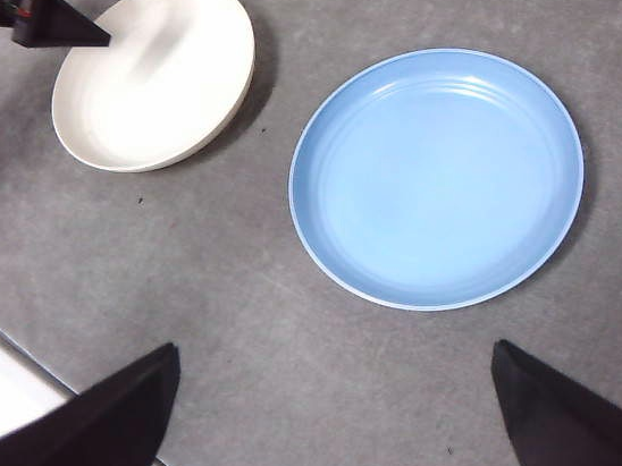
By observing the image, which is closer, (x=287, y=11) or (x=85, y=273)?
(x=85, y=273)

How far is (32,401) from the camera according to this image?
407 mm

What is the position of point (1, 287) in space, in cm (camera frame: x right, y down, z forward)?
(-26.7, 4.7, 45.8)

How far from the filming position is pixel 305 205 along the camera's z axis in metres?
0.379

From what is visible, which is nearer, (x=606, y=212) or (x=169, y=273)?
(x=606, y=212)

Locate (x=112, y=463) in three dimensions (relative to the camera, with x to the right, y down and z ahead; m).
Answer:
(-0.036, 0.042, 0.094)

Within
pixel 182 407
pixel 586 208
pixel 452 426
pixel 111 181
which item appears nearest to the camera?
pixel 452 426

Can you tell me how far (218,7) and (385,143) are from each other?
216 millimetres

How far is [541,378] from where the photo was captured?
0.098 meters

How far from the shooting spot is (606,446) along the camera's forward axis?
7.6 centimetres

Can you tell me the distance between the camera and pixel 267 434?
34.4 centimetres

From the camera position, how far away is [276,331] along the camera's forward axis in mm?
369

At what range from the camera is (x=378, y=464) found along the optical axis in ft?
1.041

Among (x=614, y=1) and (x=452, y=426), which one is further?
(x=614, y=1)

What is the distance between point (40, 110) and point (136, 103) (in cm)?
11.7

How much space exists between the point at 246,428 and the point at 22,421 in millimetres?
185

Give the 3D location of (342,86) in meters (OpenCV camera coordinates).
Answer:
(0.024, -0.113, 0.396)

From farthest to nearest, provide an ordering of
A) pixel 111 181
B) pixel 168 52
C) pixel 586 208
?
pixel 168 52, pixel 111 181, pixel 586 208

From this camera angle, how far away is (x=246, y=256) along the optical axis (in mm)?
397

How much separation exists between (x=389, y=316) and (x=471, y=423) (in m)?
0.084

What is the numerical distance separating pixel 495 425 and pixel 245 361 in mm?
172

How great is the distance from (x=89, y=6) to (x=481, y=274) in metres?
0.500

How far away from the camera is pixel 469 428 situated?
30.9cm
